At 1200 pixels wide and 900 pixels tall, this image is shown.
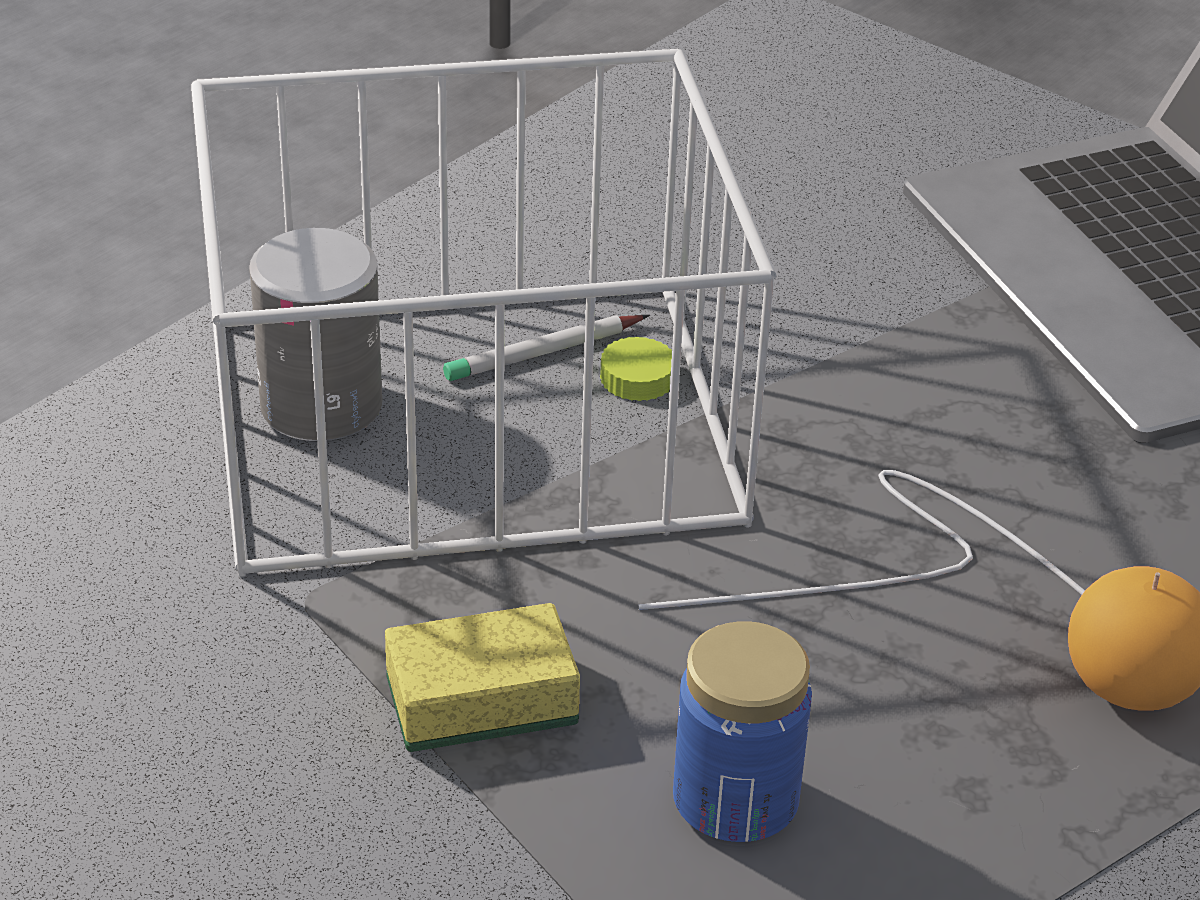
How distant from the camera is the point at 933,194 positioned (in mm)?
1624

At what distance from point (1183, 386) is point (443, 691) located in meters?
0.538

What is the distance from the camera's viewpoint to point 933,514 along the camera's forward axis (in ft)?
4.517

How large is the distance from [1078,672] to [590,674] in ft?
0.850

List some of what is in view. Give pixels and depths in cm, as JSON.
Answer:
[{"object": "jar", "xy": [742, 731], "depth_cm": 112.2}]

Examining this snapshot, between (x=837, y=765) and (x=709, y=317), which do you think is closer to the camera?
(x=837, y=765)

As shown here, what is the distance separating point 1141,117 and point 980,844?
6.607ft

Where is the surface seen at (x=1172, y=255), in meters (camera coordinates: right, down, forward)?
(0.382, -0.130, 1.572)

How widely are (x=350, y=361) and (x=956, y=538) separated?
0.367m

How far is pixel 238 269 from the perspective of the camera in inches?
106.35

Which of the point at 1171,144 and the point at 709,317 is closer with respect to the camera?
the point at 709,317

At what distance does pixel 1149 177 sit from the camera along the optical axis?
164.8cm

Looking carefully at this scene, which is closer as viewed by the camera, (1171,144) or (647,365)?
(647,365)

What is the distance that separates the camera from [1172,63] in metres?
3.137

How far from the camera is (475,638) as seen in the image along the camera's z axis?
1233 mm

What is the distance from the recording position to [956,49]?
3.149 meters

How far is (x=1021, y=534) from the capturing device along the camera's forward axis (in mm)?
1365

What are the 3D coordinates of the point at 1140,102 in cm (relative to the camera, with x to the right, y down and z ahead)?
(70.1, -45.1, 305.5)
